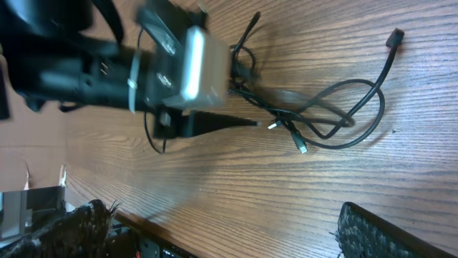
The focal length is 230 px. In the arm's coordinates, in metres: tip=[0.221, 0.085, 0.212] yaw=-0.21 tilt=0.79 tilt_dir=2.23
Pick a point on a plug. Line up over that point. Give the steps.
Plug: at (298, 139)
Where the gripper would land: (343, 164)
Offset right in the picture ≈ -0.051 m
Offset up in the picture ≈ 0.029 m
Picture right, in the arm's axes = (cos(yaw), sin(yaw)) = (cos(-0.21), sin(-0.21)) = (0.978, -0.208)
Picture up, in the arm's axes = (-sin(yaw), cos(yaw)) = (0.208, 0.978)
Move = offset right * picture right + offset up * picture up = -0.051 * (0.978, -0.208) + 0.029 * (0.208, 0.978) = (-0.044, 0.039) m
New position = tip + move = (0.221, 0.085) + (-0.044, 0.039) = (0.177, 0.124) m
Length of the move = sqrt((-0.044)^2 + 0.039^2) = 0.059 m
Lined up before the move (within 0.02 m)? 0.059 >= 0.02, so no
